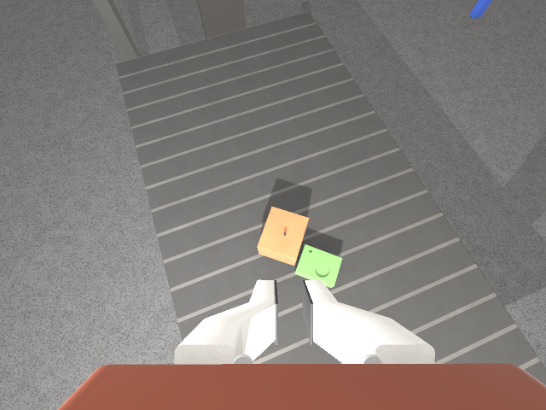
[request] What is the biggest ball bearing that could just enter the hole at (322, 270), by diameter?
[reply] 2.6 centimetres
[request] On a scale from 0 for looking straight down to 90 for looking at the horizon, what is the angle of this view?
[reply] 22°
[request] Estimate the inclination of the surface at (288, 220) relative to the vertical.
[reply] 90°
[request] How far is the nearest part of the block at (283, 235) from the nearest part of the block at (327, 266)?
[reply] 0.5 centimetres
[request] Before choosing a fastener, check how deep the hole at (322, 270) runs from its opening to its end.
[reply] 0.4 centimetres
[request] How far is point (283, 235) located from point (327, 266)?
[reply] 9.5 centimetres
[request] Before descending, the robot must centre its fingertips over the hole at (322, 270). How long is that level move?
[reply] 10.0 centimetres
